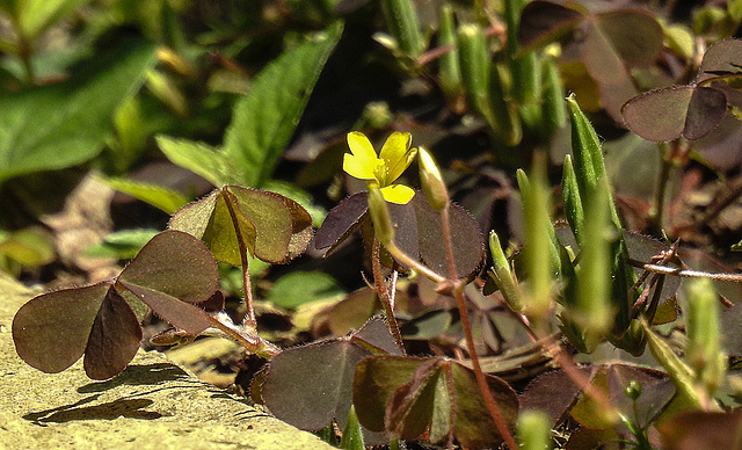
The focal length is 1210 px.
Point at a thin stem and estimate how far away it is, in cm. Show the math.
Pixel: (245, 268)
Opposite edges: (227, 193), (253, 326)
Span in the image = √((253 - 227)² + (326 - 193)²) = 136 px
Real span ≈ 1.4 cm
Distance = focal length · real span / span in the image = 1210 · 1.4 / 136 = 12.5 cm
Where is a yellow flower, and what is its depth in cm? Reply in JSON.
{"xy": [382, 164], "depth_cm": 11.9}
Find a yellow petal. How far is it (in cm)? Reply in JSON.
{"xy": [398, 154], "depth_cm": 11.8}
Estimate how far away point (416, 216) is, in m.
0.12
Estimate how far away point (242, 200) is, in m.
0.13
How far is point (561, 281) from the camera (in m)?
0.11
